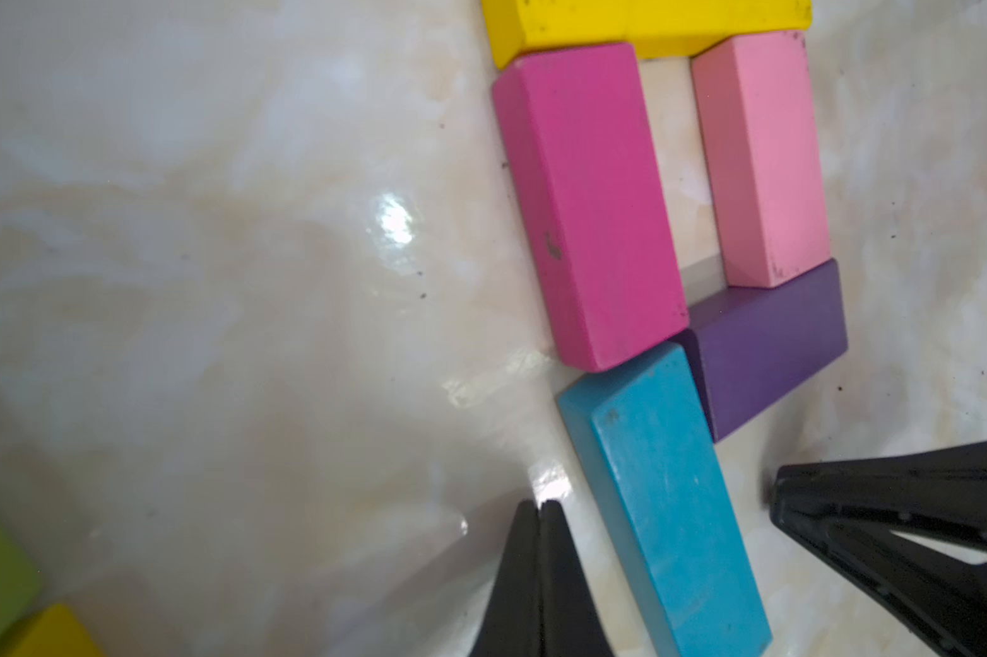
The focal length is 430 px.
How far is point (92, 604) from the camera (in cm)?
6.4
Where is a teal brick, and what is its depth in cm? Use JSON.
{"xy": [633, 412], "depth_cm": 9.1}
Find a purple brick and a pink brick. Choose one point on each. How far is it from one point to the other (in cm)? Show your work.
Purple brick: pixel (759, 338), depth ≈ 10.9 cm
Pink brick: pixel (566, 97), depth ≈ 8.1 cm
Offset in the image plane ≈ 6.9 cm
Depth offset = 10.9 − 8.1 = 2.8 cm
Distance = √(offset in the image plane² + depth offset²) = √(6.9² + 2.8²) = 7.4 cm
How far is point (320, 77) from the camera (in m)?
0.075
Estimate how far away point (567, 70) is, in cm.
8.1
